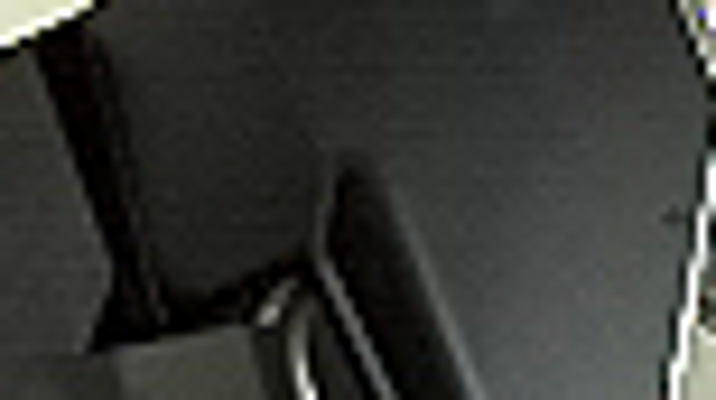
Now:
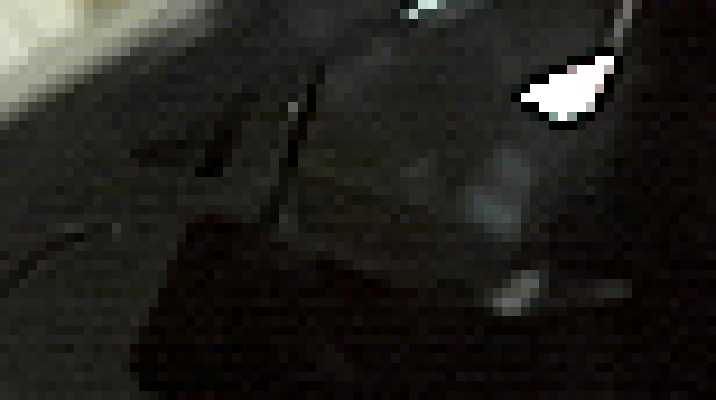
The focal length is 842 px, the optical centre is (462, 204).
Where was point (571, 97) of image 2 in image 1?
out of view
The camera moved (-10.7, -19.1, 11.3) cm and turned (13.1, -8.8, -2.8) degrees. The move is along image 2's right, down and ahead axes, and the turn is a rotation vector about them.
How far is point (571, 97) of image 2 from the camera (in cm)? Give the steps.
Match in image 1: out of view, so can't triangulate
Depth: about 9.0 cm
